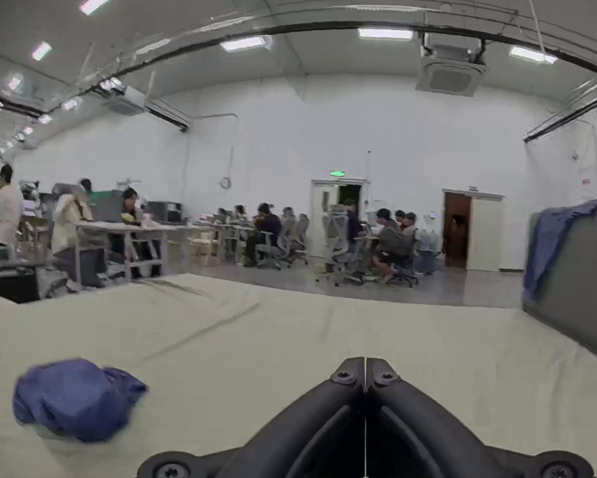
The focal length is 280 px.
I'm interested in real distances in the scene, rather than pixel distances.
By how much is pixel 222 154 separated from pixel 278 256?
15.357 feet

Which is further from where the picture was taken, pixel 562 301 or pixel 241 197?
pixel 241 197

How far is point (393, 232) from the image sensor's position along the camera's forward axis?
413.7 cm

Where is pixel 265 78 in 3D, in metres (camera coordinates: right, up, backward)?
(-1.263, 4.951, -7.873)

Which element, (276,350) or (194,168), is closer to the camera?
(276,350)

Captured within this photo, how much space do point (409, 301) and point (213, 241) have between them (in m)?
3.764

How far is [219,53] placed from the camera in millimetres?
6499

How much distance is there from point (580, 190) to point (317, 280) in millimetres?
7565

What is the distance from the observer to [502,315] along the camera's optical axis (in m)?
0.998

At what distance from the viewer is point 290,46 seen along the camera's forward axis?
19.897 feet

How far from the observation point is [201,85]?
8457mm

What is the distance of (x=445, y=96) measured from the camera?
20.574 ft

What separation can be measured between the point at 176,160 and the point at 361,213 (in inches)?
253.46

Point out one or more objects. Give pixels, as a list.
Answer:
- shirt (75, 399)

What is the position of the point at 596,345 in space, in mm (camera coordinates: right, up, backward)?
(884, -345, -466)

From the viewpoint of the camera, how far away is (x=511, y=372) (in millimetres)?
520

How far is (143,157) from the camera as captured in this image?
30.931 ft

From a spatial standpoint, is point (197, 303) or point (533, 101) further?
point (533, 101)
